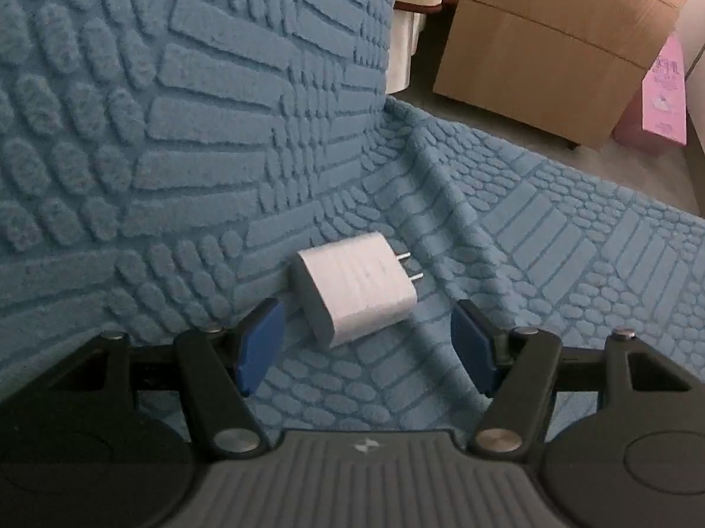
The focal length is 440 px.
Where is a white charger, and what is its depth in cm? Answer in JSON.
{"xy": [355, 289], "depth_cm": 18.4}
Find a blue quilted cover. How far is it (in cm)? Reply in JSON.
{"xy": [144, 32], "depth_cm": 7.8}
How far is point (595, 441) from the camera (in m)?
0.055
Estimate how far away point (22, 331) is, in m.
0.061
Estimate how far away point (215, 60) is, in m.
0.106
